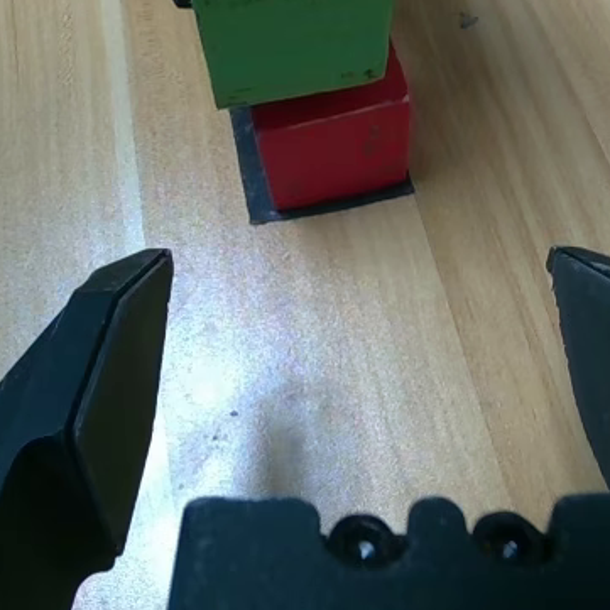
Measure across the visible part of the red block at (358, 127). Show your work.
Physical span ≈ 4.0 cm
Endpoints: (263, 159), (410, 110)
Span in the image = sqrt((410 - 263)^2 + (159 - 110)^2) = 155 px
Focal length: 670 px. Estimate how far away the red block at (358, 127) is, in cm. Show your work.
Distance from the camera = focal length * physical span / span in the image = 670 * 4.0 / 155 = 17.3 cm
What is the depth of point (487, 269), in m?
0.182
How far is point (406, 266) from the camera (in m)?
0.185
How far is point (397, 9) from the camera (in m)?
0.230
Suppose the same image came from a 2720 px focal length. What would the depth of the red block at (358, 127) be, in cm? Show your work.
Distance from the camera = focal length * physical span / span in the image = 2720 * 4.0 / 155 = 70.2 cm
